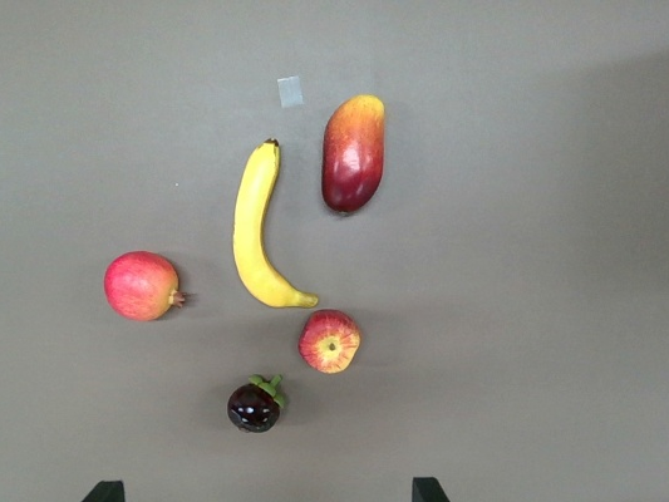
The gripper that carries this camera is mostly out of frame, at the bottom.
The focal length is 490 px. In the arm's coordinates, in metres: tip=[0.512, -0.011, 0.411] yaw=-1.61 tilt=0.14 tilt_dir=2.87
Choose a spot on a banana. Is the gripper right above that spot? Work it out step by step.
Banana: at (261, 279)
Spot straight below the gripper: (305, 280)
Offset right in the image ≈ -0.047 m
Offset up in the image ≈ 0.008 m
Image right, in the arm's axes = (cos(yaw), sin(yaw)) = (cos(-1.61), sin(-1.61)) = (-0.039, -0.999)
Image up, in the arm's axes = (-sin(yaw), cos(yaw)) = (0.999, -0.039)
Move = offset right × image right + offset up × image up = -0.047 × (-0.039, -0.999) + 0.008 × (0.999, -0.039) = (0.010, 0.047) m
Goal = tip + move = (0.512, -0.011) + (0.010, 0.047) = (0.522, 0.036) m
Distance to move = √(0.010² + 0.047²) = 0.048 m
Lined up (within 0.02 m)? 0.048 ≥ 0.02, so no
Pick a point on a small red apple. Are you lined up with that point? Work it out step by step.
Small red apple: at (330, 335)
Spot straight below the gripper: (305, 280)
Offset right in the image ≈ 0.028 m
Offset up in the image ≈ -0.049 m
Image right, in the arm's axes = (cos(yaw), sin(yaw)) = (cos(-1.61), sin(-1.61)) = (-0.039, -0.999)
Image up, in the arm's axes = (-sin(yaw), cos(yaw)) = (0.999, -0.039)
Move = offset right × image right + offset up × image up = 0.028 × (-0.039, -0.999) + (-0.049) × (0.999, -0.039) = (-0.050, -0.026) m
Goal = tip + move = (0.512, -0.011) + (-0.050, -0.026) = (0.462, -0.037) m
Distance to move = √((-0.050)² + (-0.026)²) = 0.056 m
Lined up (within 0.02 m)? 0.056 ≥ 0.02, so no
